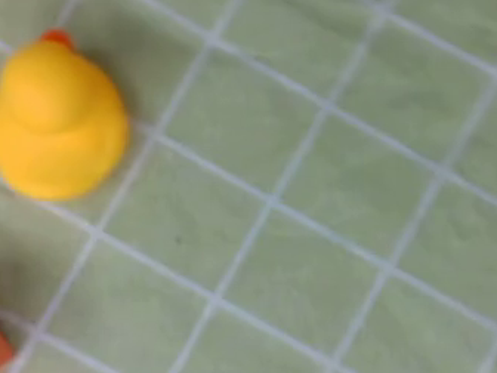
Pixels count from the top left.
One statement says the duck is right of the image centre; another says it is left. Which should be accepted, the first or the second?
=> The second.
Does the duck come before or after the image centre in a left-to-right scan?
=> Before.
